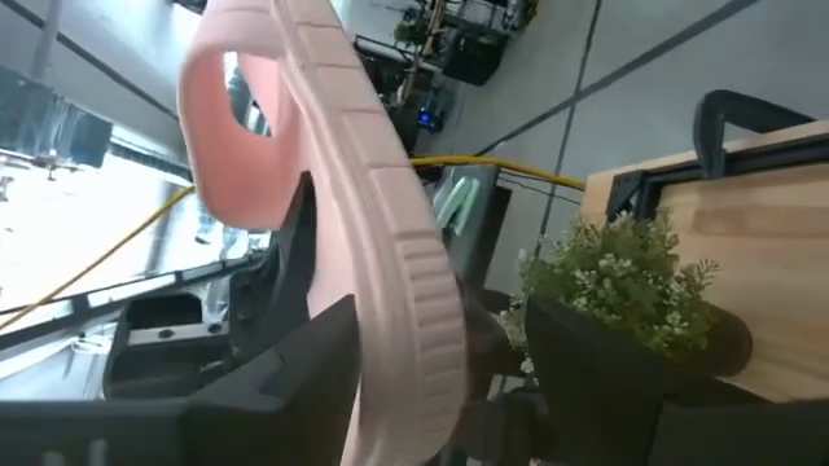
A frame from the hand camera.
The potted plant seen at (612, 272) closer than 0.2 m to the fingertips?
no

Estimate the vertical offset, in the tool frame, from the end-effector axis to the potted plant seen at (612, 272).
0.088 m down

